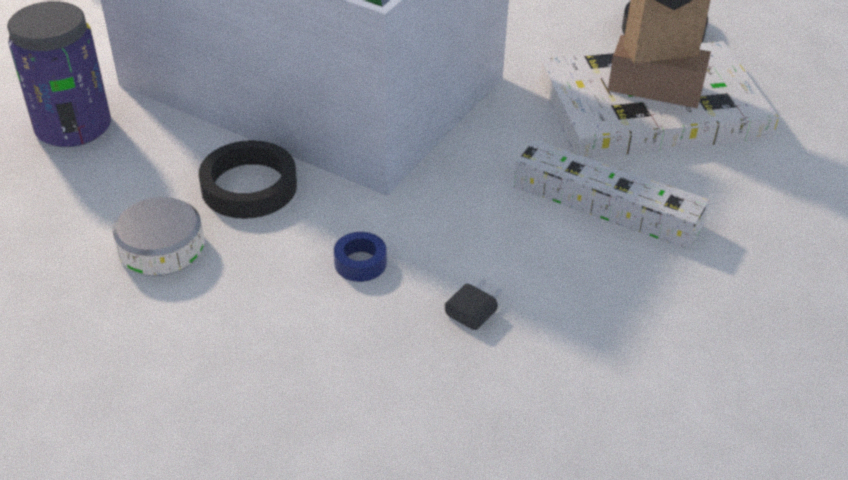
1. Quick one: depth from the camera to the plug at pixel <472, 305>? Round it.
99 centimeters.
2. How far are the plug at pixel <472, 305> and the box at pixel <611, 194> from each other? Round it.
20 centimeters.
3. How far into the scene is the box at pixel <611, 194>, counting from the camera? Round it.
108 centimeters.
